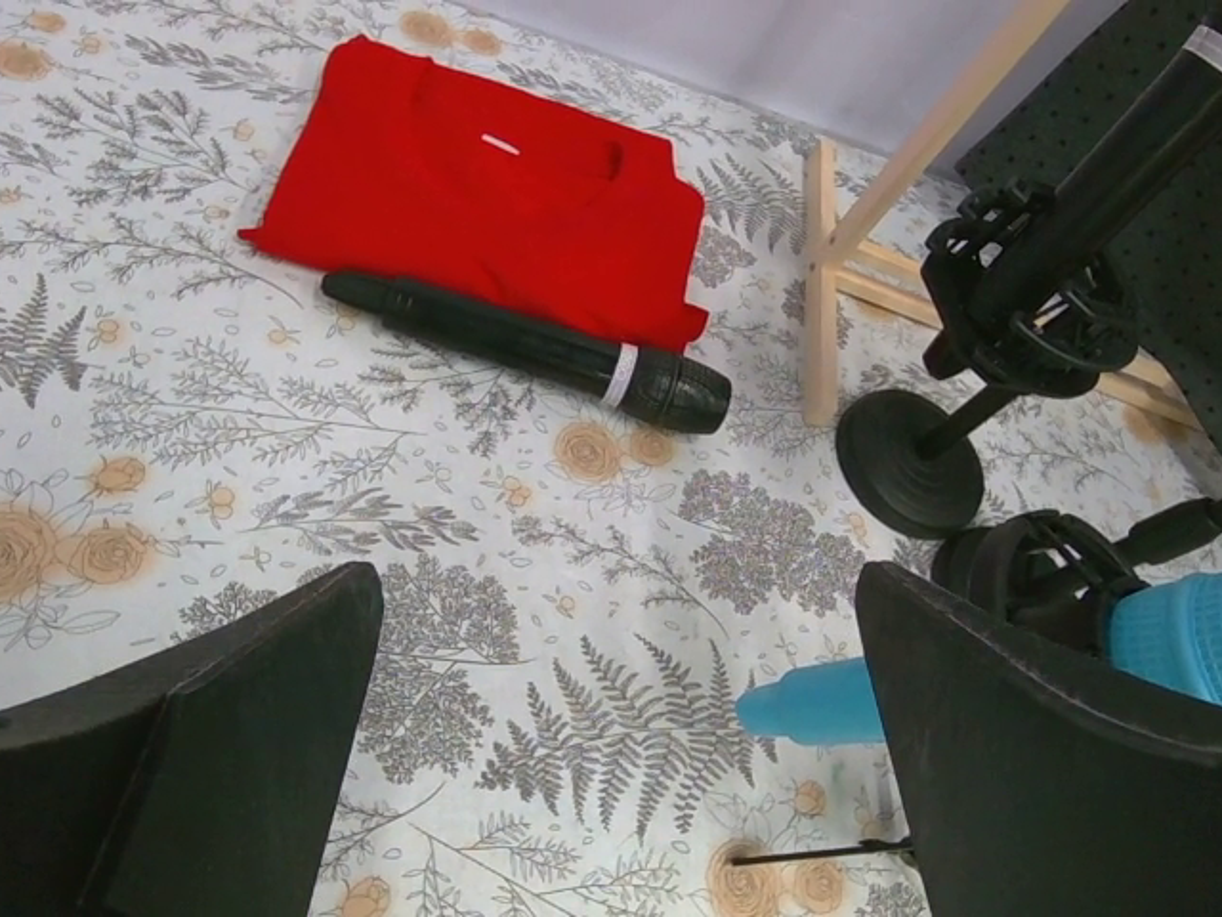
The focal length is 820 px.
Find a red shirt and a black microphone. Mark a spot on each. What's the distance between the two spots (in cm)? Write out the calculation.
Red shirt: at (550, 228), depth ≈ 50.4 cm
Black microphone: at (669, 390), depth ≈ 46.5 cm
Offset across the image ≈ 12.6 cm
Depth offset = 50.4 − 46.5 = 3.9 cm
Straight-line distance = √(offset across the image² + depth offset²) = √(12.6² + 3.9²) = 13.2 cm
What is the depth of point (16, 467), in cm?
36.2
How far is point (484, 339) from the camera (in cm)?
45.3
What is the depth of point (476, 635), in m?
0.400
